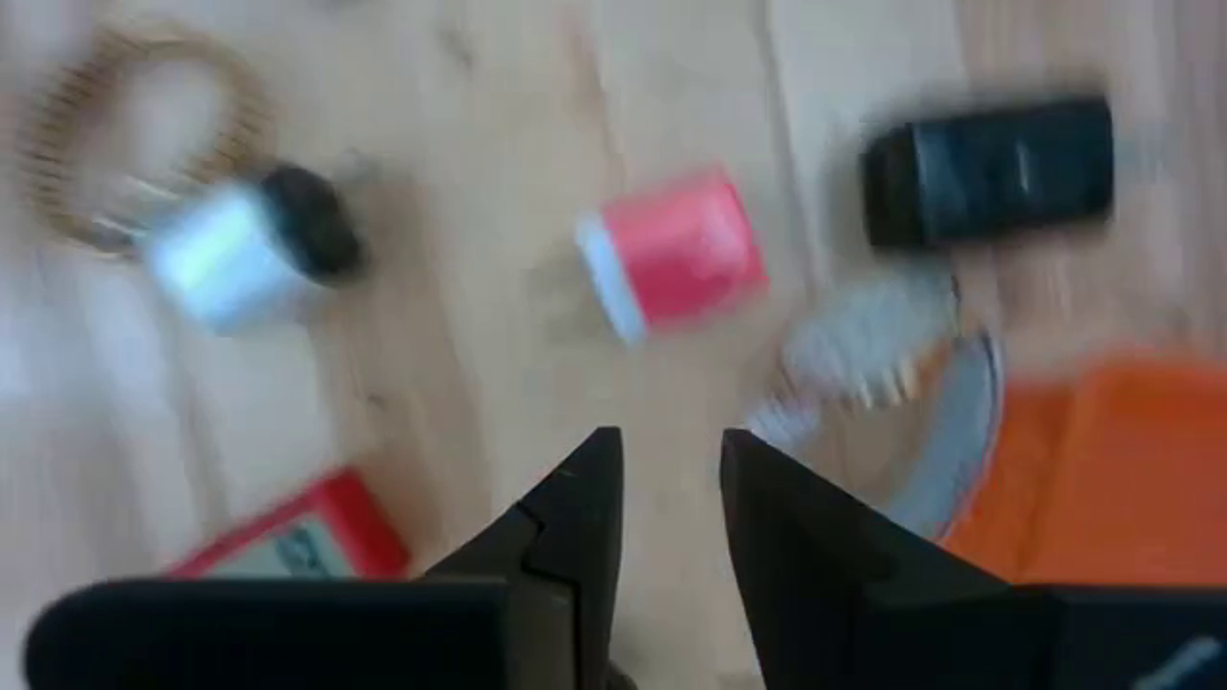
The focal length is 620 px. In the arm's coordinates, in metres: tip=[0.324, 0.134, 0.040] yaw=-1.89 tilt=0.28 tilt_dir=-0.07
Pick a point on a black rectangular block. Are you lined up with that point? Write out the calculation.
Black rectangular block: pixel (988, 173)
Spot straight below the gripper: (668, 400)
Error right in the picture ≈ 0.062 m
Error up in the picture ≈ 0.052 m
Picture right, in the arm's axes = (cos(yaw), sin(yaw)) = (cos(-1.89), sin(-1.89)) = (-0.314, -0.949)
Picture up, in the arm's axes = (-sin(yaw), cos(yaw)) = (0.949, -0.314)
Move = error right * picture right + error up * picture up = 0.062 * (-0.314, -0.949) + 0.052 * (0.949, -0.314) = (0.030, -0.075) m
New position = tip + move = (0.324, 0.134) + (0.030, -0.075) = (0.354, 0.059) m
Length of the move = sqrt(0.030^2 + (-0.075)^2) = 0.081 m
Lined up (within 0.02 m)? 0.081 >= 0.02, so no
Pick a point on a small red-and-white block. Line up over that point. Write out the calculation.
Small red-and-white block: pixel (670, 253)
Spot straight below the gripper: (668, 400)
Error right in the picture ≈ 0.000 m
Error up in the picture ≈ 0.036 m
Picture right, in the arm's axes = (cos(yaw), sin(yaw)) = (cos(-1.89), sin(-1.89)) = (-0.314, -0.949)
Picture up, in the arm's axes = (-sin(yaw), cos(yaw)) = (0.949, -0.314)
Move = error right * picture right + error up * picture up = 0.000 * (-0.314, -0.949) + 0.036 * (0.949, -0.314) = (0.034, -0.011) m
New position = tip + move = (0.324, 0.134) + (0.034, -0.011) = (0.358, 0.123) m
Length of the move = sqrt(0.034^2 + (-0.011)^2) = 0.036 m
Already lined up (within 0.02 m)? 0.036 >= 0.02, so no
